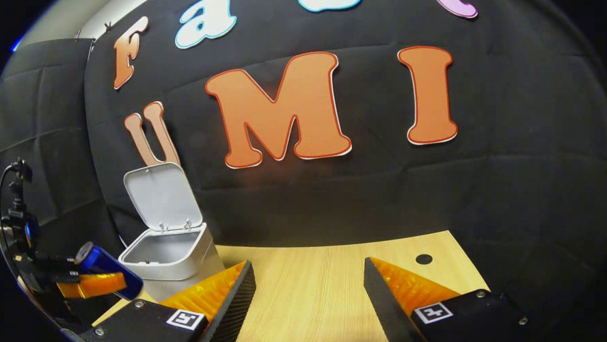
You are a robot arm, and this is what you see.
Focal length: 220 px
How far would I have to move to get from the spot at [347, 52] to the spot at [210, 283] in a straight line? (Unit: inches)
Best guess: 21.5 in.

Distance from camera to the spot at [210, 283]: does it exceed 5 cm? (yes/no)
Yes.

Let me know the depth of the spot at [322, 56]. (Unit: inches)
Around 18.3 in.

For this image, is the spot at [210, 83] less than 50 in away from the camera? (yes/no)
Yes.

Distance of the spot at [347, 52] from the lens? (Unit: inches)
I'd estimate 17.7 in.

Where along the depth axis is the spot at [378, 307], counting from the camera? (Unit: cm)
Somewhere near 10.5 cm.

